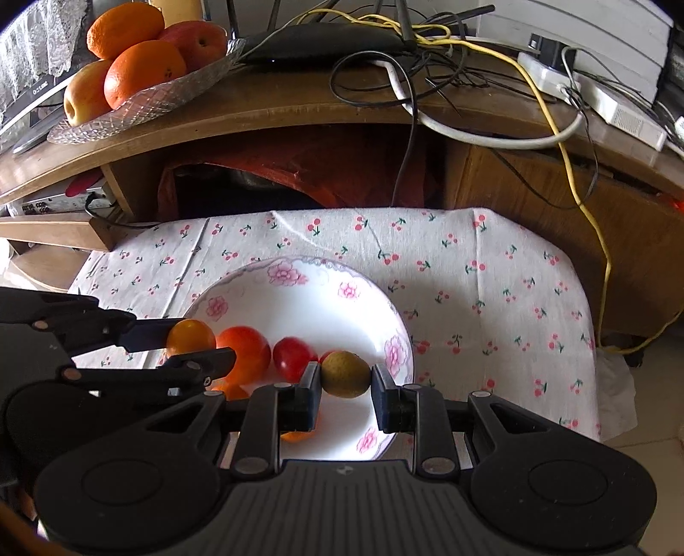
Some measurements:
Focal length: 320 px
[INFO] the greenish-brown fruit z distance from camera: 13.7 centimetres
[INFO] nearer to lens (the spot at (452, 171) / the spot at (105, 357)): the spot at (105, 357)
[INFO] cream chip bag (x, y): cream chip bag not found
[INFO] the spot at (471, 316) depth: 25.3 centimetres
